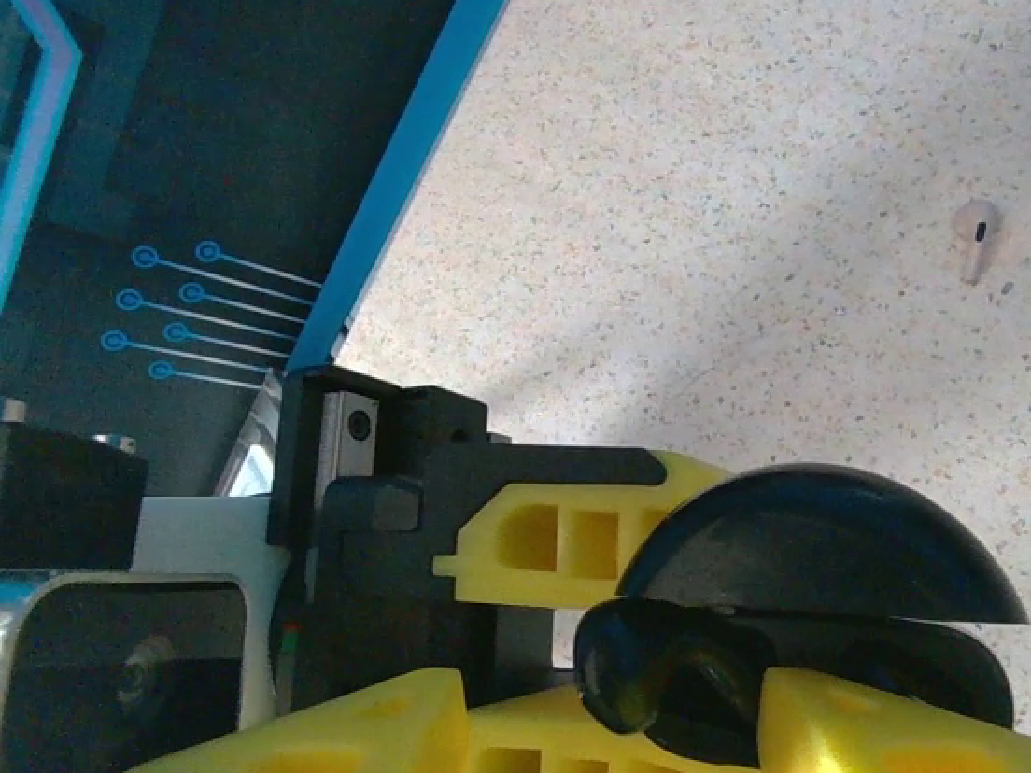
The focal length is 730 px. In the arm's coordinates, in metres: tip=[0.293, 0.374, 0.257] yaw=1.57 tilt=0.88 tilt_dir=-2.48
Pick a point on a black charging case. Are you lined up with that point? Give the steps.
Black charging case: pixel (822, 557)
Spot straight below the gripper: (611, 702)
Gap right in the picture ≈ 0.027 m
Gap up in the picture ≈ 0.018 m
Picture right, in the arm's axes = (cos(yaw), sin(yaw)) = (cos(1.57), sin(1.57)) = (0.001, 1.000)
Picture up, in the arm's axes = (-sin(yaw), cos(yaw)) = (-1.000, 0.001)
Move = gap right × picture right + gap up × picture up = 0.027 × (0.001, 1.000) + 0.018 × (-1.000, 0.001) = (-0.018, 0.027) m
Goal = tip + move = (0.293, 0.374) + (-0.018, 0.027) = (0.275, 0.401) m
Length of the move = √((-0.018)² + 0.027²) = 0.032 m
Lined up (within 0.02 m)? 0.032 ≥ 0.02, so no
